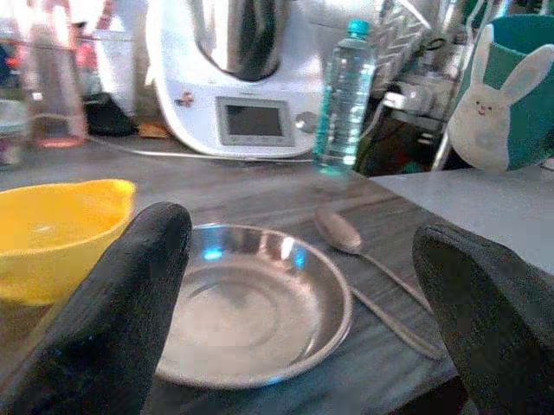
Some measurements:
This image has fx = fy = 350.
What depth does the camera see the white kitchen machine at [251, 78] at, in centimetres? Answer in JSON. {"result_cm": 58.2}
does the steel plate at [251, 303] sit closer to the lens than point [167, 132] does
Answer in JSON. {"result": true}
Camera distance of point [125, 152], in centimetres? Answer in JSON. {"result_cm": 54.0}
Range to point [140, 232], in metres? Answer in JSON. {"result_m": 0.076}
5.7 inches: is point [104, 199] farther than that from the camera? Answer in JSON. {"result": true}
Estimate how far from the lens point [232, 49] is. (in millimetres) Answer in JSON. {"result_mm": 564}
